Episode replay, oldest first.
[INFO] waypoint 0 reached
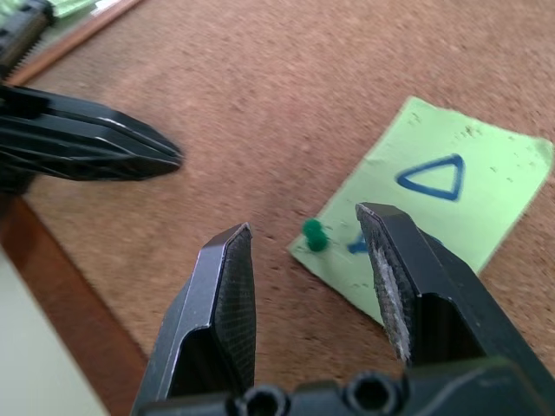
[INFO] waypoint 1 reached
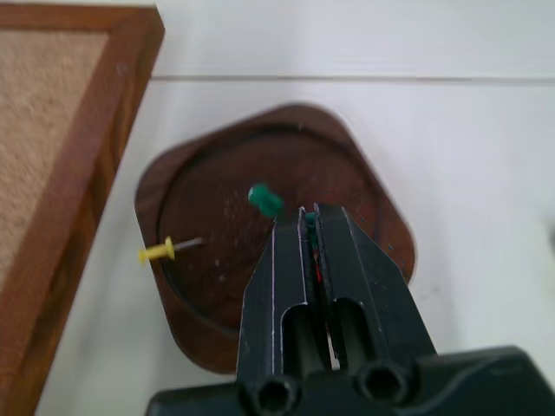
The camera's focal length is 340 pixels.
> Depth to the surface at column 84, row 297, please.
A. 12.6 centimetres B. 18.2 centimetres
A. 12.6 centimetres
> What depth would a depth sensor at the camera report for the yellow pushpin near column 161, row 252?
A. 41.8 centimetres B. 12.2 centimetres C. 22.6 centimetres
B. 12.2 centimetres
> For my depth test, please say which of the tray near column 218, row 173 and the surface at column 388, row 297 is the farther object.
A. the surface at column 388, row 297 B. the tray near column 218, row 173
B. the tray near column 218, row 173
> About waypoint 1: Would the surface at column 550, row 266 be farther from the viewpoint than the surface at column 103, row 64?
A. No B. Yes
A. No
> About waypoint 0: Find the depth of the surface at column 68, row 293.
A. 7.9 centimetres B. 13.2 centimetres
B. 13.2 centimetres
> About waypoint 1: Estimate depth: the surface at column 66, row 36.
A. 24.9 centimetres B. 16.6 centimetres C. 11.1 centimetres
B. 16.6 centimetres
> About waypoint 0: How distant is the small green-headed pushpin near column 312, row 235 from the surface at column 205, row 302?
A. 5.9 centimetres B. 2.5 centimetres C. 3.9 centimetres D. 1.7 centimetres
A. 5.9 centimetres
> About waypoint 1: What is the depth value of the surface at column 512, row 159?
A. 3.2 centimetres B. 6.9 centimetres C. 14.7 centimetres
C. 14.7 centimetres
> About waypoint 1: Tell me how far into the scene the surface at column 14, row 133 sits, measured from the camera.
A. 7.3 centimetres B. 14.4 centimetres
B. 14.4 centimetres
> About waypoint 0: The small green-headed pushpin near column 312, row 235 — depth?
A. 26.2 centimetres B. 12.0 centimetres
B. 12.0 centimetres
